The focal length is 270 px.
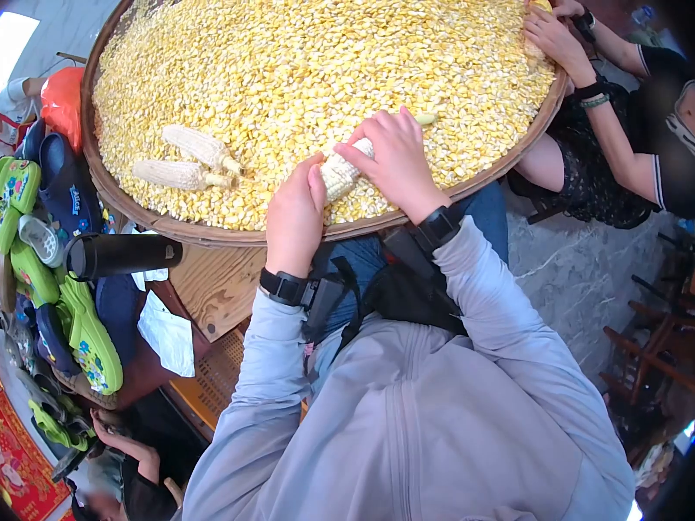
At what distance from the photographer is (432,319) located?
0.38 metres

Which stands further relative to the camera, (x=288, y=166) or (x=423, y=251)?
(x=288, y=166)

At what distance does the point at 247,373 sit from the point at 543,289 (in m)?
1.26

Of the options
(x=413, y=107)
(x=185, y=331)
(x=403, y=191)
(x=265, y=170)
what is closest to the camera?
(x=403, y=191)

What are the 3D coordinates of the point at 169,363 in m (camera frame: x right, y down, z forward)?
(-0.414, 0.247, 0.487)

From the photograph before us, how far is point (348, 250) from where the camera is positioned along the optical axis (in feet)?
1.46

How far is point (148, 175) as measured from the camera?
0.35 meters

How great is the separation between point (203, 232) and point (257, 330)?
0.555ft

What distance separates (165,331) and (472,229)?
0.62m

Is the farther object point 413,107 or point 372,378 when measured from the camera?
point 413,107

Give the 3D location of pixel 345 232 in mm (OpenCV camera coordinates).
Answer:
(-2, -37, 341)

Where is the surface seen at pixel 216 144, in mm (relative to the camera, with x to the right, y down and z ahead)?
(-194, -174, 334)

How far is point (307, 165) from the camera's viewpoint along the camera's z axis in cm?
30.1

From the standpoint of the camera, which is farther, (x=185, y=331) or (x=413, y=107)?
(x=185, y=331)

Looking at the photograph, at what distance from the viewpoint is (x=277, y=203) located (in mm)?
302

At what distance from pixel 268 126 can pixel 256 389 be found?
37.6 cm

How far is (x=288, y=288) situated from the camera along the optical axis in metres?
0.30

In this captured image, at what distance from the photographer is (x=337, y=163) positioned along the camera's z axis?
314mm

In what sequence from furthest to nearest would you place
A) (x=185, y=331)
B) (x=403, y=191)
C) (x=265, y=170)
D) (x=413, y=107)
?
(x=185, y=331), (x=265, y=170), (x=413, y=107), (x=403, y=191)

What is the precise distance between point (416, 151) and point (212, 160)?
0.28 metres

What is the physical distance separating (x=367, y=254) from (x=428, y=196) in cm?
20.2

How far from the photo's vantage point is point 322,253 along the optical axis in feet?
1.47

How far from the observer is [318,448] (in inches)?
7.49
